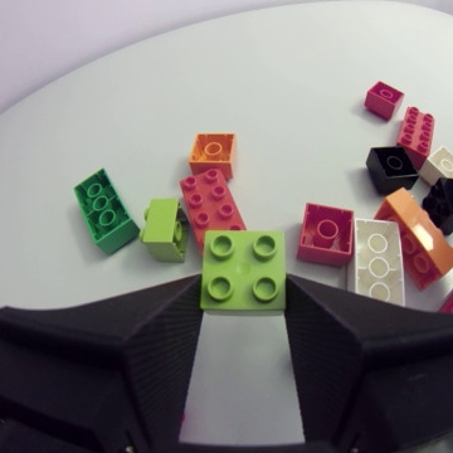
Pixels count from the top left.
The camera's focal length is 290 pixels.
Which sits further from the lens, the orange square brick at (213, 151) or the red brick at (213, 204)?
The orange square brick.
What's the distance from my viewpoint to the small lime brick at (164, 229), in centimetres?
~16.7 cm.
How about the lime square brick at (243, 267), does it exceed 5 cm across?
No.
